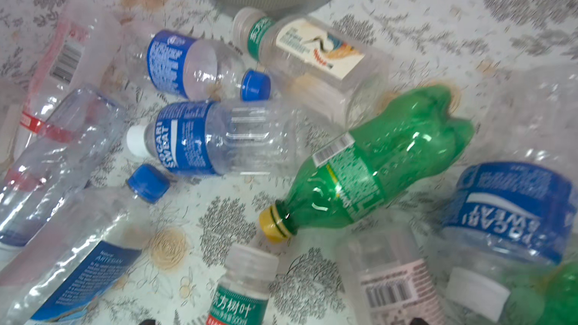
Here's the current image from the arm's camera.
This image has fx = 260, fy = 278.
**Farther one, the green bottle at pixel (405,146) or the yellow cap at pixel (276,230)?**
the yellow cap

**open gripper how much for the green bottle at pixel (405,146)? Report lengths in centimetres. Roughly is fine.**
5 cm

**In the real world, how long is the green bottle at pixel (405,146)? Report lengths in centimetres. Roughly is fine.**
15 cm

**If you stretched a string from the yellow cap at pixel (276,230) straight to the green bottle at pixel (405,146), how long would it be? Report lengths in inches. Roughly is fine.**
4 in

